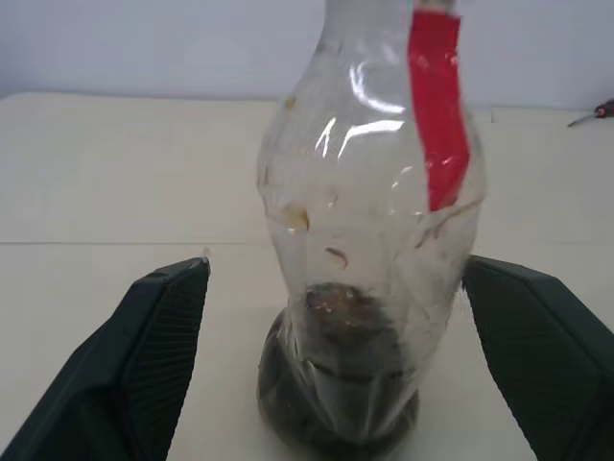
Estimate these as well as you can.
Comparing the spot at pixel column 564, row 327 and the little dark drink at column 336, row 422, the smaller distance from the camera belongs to the spot at pixel column 564, row 327.
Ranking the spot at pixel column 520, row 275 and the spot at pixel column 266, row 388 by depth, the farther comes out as the spot at pixel column 266, row 388.
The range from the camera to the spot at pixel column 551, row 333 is 6.6 centimeters.
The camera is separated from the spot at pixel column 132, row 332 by 6.3 centimeters.
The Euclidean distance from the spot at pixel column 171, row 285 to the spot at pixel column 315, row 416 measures 7.2 centimeters.
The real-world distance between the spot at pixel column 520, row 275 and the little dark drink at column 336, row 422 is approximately 7.1 centimeters.
